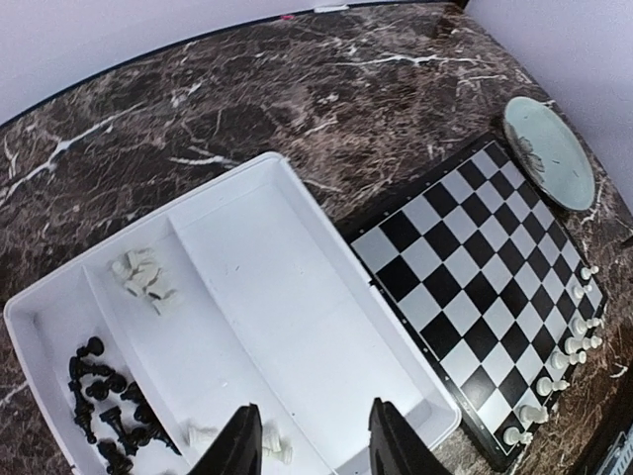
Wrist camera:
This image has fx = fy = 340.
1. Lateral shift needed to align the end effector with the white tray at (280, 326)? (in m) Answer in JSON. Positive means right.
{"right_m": -0.025}
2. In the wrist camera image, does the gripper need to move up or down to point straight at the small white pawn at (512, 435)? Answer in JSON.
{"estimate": "down"}
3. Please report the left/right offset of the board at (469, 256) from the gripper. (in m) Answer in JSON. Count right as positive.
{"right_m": 0.153}
